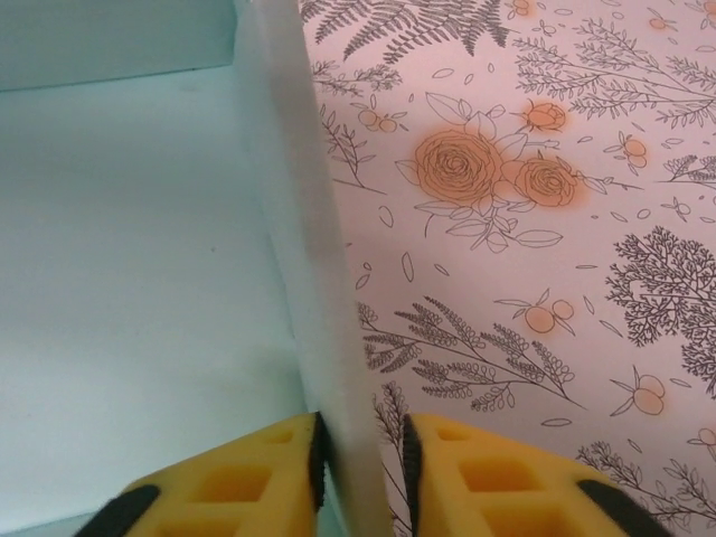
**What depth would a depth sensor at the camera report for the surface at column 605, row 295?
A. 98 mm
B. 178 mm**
B. 178 mm

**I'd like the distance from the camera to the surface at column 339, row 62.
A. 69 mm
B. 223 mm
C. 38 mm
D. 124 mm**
B. 223 mm

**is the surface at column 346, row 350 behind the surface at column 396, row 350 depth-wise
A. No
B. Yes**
A. No

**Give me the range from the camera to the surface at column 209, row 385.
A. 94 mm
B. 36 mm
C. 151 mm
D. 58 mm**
C. 151 mm

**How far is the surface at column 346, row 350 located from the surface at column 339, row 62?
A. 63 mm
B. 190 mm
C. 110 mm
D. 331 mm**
B. 190 mm

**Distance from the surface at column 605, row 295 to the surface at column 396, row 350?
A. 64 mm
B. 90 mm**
B. 90 mm

